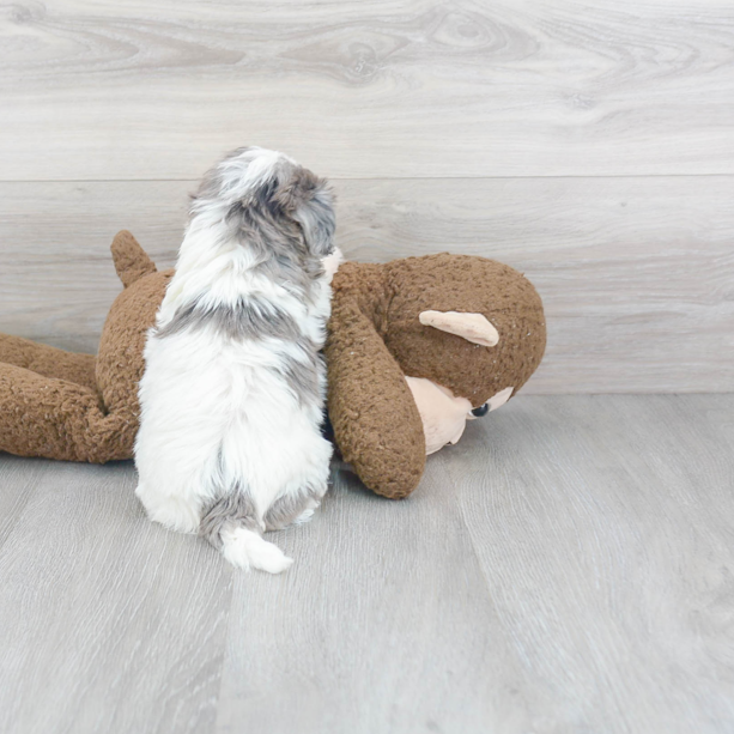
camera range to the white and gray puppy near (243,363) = 69 cm
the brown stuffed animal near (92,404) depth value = 77 cm
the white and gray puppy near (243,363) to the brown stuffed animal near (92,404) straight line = 13 cm
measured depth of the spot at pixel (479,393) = 78 cm
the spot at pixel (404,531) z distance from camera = 70 cm
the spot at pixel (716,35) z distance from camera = 83 cm
